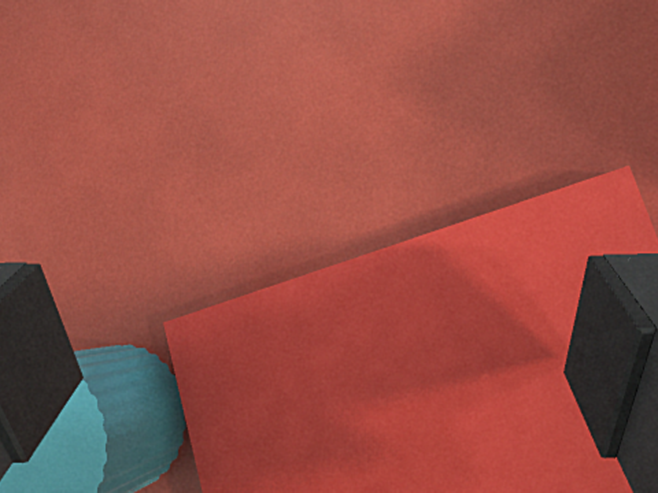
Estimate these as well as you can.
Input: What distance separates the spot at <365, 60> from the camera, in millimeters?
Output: That's 126mm.
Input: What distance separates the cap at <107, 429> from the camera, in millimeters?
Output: That's 112mm.
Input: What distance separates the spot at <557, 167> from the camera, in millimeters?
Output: That's 109mm.
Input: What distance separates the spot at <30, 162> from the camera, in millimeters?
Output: That's 158mm.
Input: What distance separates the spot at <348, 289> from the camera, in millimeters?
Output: That's 115mm.
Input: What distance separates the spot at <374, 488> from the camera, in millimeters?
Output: That's 110mm.
